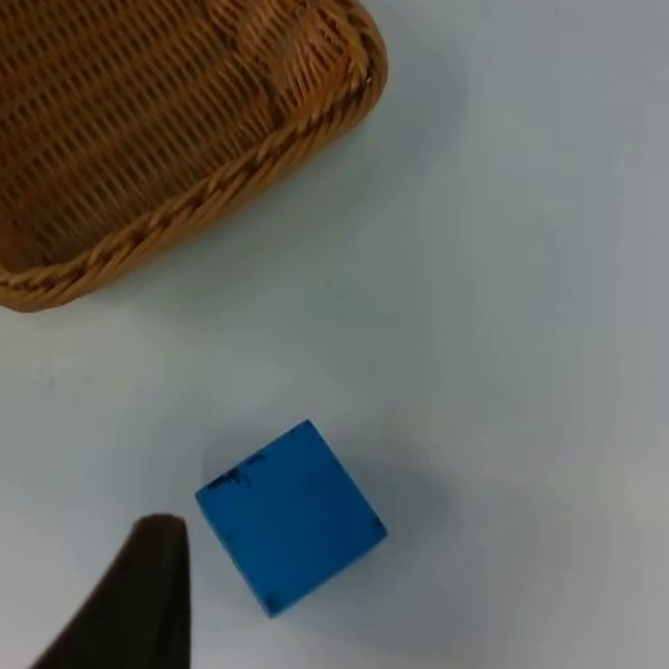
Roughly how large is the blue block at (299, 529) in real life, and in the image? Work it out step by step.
Physical size ≈ 5.0 cm
Edges: (250, 456), (331, 577)
Size in the image = sqrt((331 - 250)^2 + (577 - 456)^2) = 146 px
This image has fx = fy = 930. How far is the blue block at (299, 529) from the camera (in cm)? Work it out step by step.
Depth = focal length * physical size / size in the image = 930 * 5.0 / 146 = 31.8 cm
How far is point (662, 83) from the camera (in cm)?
43.4
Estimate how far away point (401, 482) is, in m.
0.379
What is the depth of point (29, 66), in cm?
43.3
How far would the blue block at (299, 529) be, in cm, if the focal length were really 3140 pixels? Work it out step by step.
Depth = focal length * physical size / size in the image = 3140 * 5.0 / 146 = 107.5 cm
